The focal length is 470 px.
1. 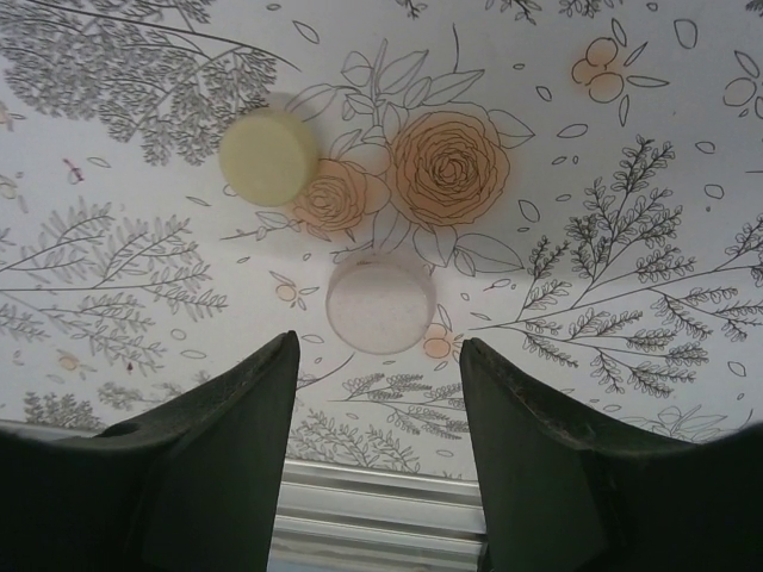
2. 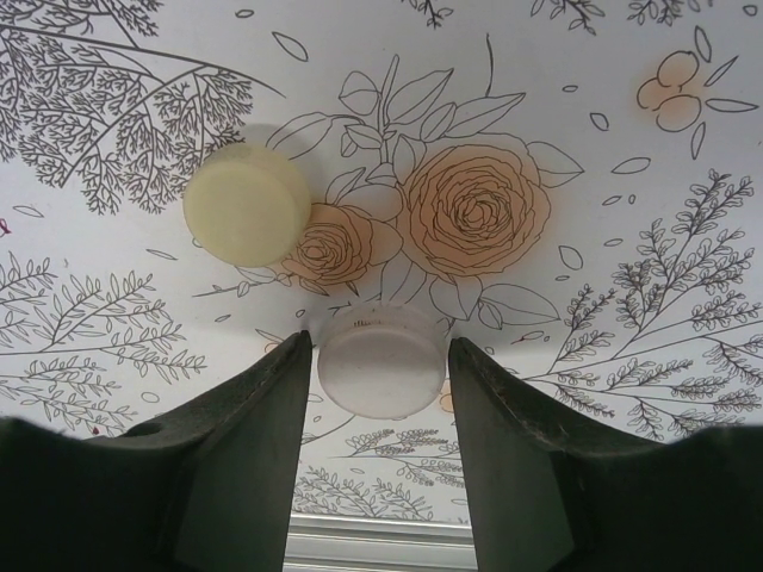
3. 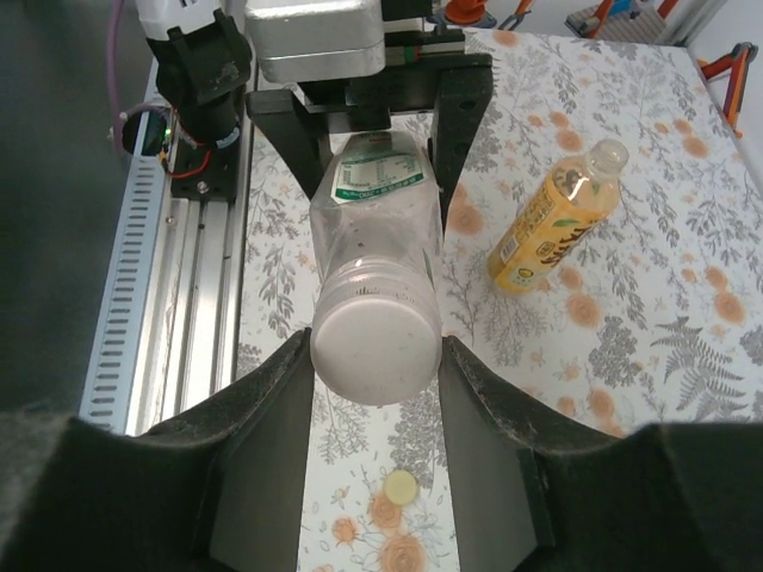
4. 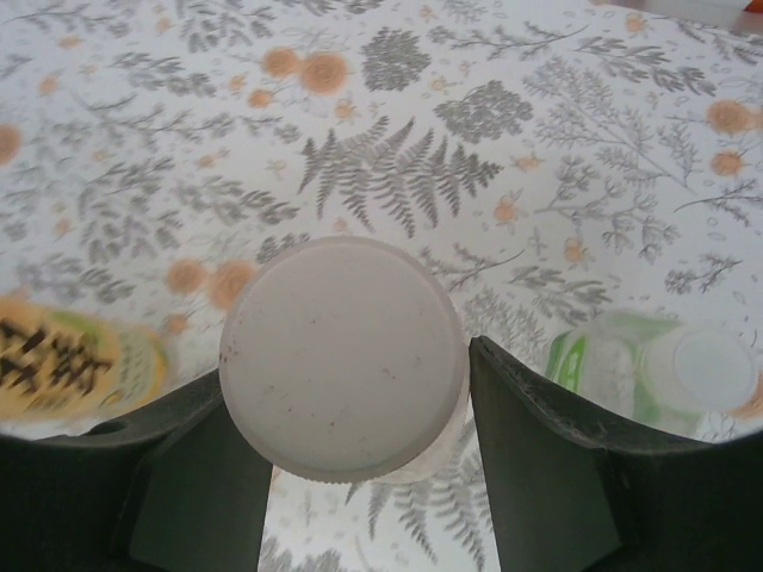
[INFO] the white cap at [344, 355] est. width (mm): 48
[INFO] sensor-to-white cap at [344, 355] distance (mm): 88
